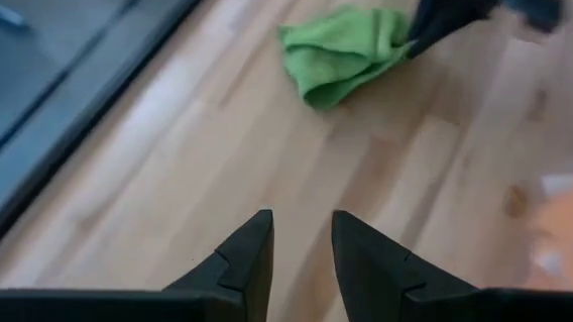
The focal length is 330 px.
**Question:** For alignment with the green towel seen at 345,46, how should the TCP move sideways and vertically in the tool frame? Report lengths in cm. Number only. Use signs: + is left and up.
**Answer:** [-6.4, +6.1]

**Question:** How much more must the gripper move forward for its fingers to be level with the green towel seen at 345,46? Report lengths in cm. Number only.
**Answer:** 28.3

